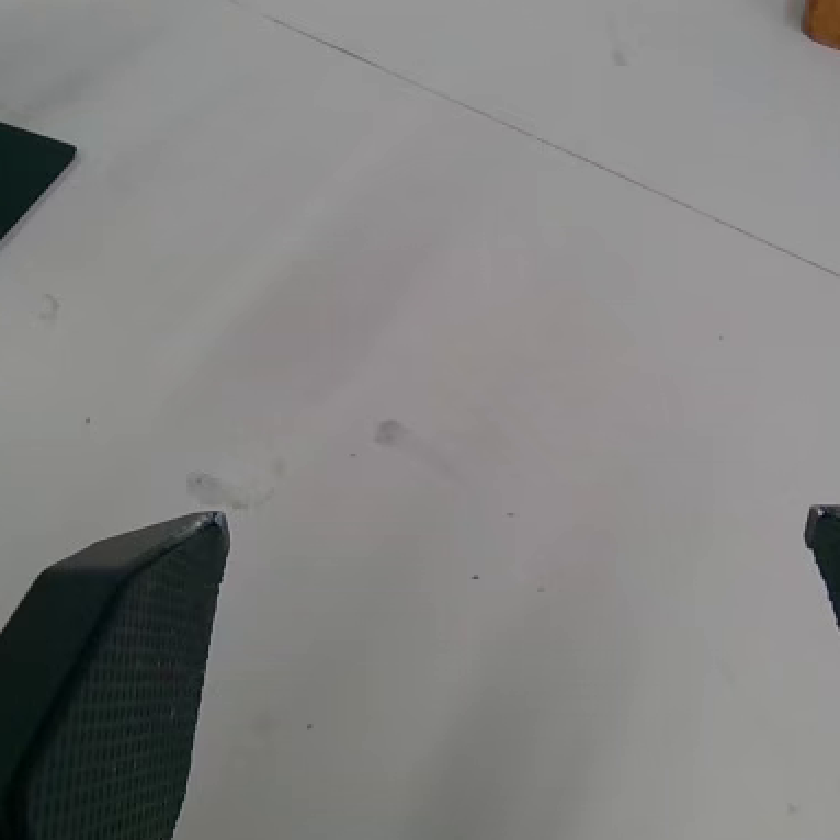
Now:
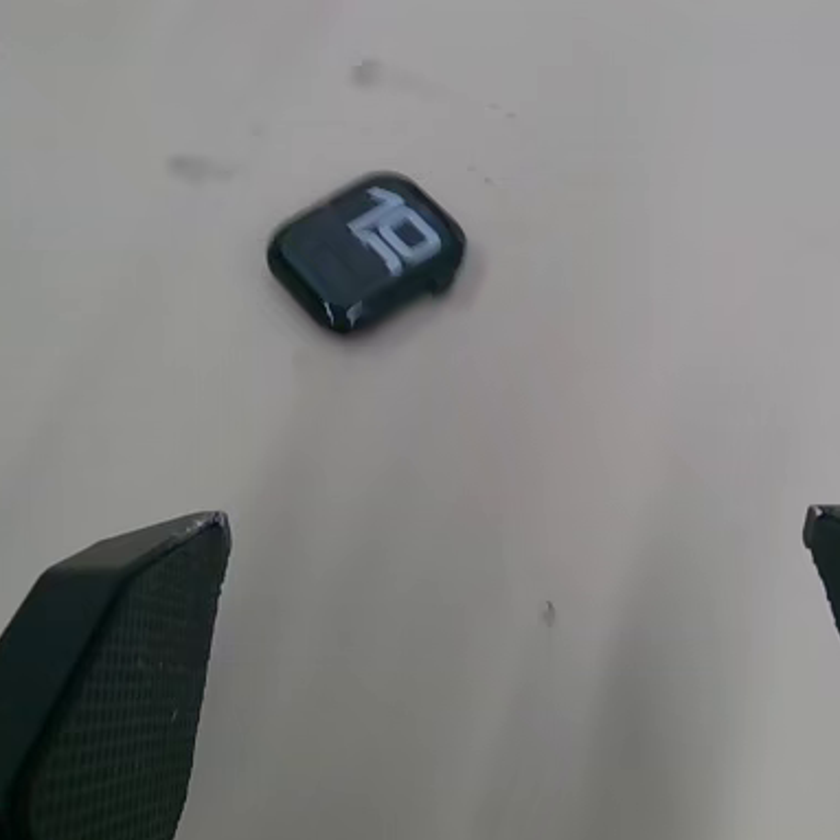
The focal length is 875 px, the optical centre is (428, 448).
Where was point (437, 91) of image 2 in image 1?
[445, 433]
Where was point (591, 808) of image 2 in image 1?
out of view
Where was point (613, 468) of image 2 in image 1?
out of view
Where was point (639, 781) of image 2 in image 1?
out of view
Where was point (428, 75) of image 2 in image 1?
[441, 415]
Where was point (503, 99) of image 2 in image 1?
[502, 458]
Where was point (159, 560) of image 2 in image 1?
on the gripper
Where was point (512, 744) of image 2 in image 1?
out of view
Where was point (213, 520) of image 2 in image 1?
on the gripper
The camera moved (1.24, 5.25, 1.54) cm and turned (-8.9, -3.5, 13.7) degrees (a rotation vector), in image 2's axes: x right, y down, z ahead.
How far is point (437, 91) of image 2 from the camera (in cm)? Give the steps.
Match in image 1: (445, 433)
Lens distortion: small
With the camera's turn undone = (445, 433) rotated by (8.9, 3.5, -13.7) degrees = (478, 286)
Parallax in y = 286 − 91 = 195 px
Pixels from centre = 286 − 448 = -162 px
Depth = (focal length × move down − pixels from centre × move ahead) / parallax = (875 × 5.25 − (-162) × 1.54) / 195 = (4593.75 − (-249.48)) / 195 = 4843.23 / 195 = 24.8 cm
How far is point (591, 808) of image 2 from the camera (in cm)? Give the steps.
Match in image 1: out of view, so can't triangulate
Depth ≈ 15.8 cm
